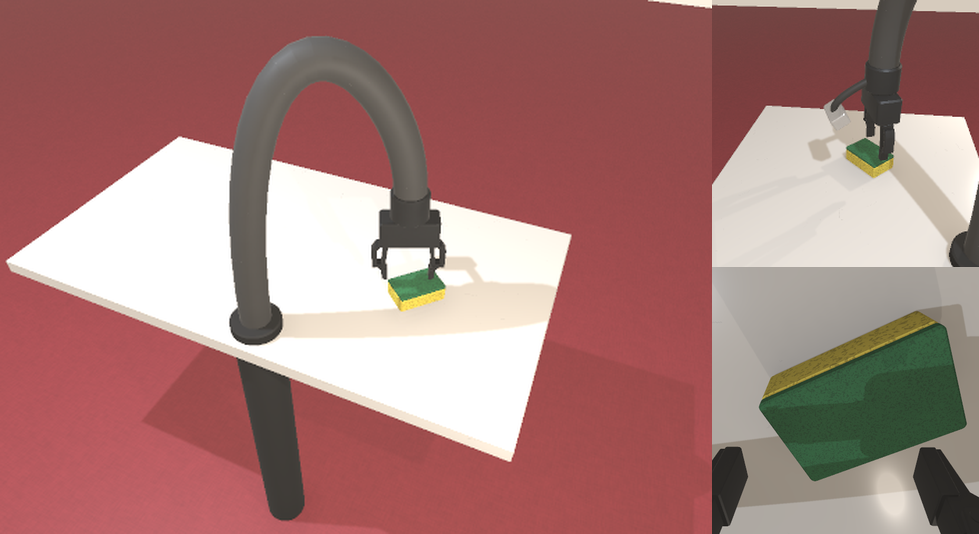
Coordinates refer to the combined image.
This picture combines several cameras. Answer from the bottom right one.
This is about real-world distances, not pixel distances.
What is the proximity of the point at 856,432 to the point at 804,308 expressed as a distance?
2.65 inches

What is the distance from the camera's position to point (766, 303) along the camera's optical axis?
0.120 meters

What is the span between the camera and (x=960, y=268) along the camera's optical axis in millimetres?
120

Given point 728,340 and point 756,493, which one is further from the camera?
point 756,493

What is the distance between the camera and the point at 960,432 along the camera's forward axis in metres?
0.172

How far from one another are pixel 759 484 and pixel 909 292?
161 millimetres

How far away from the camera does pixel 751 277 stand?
0.373 feet

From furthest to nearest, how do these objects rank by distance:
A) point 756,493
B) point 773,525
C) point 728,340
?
1. point 773,525
2. point 756,493
3. point 728,340

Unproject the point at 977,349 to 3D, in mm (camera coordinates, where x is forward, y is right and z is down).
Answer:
(142, 74, -29)

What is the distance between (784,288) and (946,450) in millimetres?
149

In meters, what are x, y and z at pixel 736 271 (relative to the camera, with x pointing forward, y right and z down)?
(0.112, -0.050, -0.059)

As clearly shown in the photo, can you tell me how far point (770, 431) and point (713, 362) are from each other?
0.177 ft

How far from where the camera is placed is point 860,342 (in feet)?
0.399

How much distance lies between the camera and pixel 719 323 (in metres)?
0.123

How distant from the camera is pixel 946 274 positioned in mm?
121

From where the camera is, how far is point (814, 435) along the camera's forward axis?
0.402 ft

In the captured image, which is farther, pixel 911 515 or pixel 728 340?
pixel 911 515
